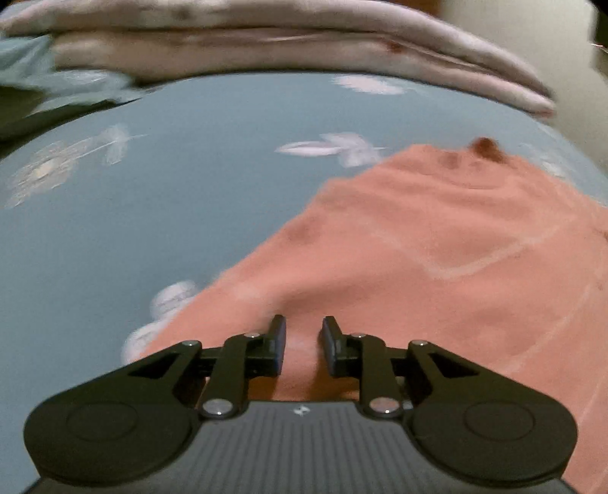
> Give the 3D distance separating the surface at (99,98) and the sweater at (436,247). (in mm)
about 550mm
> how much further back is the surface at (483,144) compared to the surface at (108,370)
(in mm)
about 188mm
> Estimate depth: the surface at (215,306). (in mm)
about 148mm
